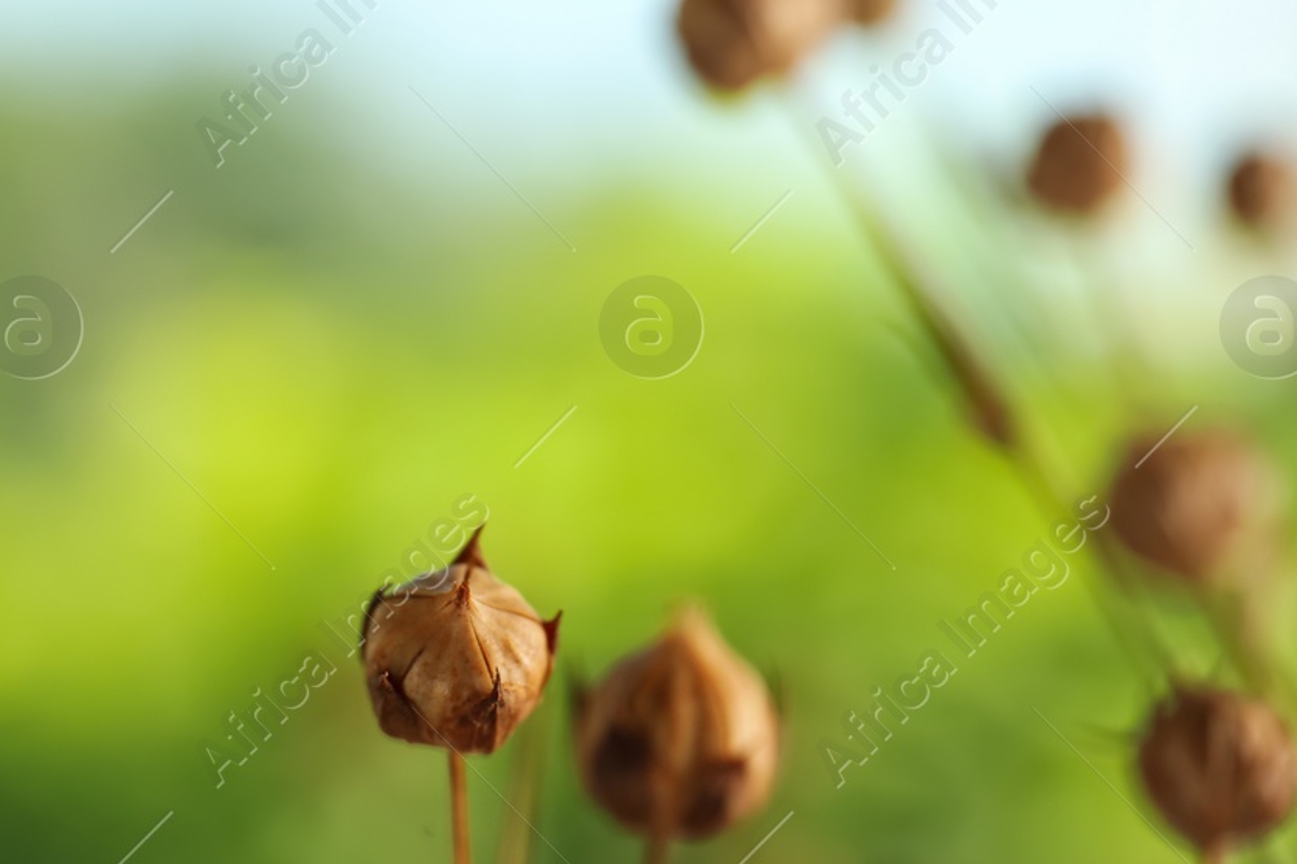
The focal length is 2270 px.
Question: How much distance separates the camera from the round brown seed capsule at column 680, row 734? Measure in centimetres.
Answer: Somewhere near 8.2 cm.

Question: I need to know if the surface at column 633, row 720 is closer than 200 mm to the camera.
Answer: yep

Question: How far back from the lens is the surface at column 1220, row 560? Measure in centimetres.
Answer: It's roughly 9.4 cm from the lens.

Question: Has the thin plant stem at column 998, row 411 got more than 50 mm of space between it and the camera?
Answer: yep

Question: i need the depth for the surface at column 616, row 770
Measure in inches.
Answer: 3.2 in, roughly.

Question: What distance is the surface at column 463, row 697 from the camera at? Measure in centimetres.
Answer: 7.6 cm from the camera.

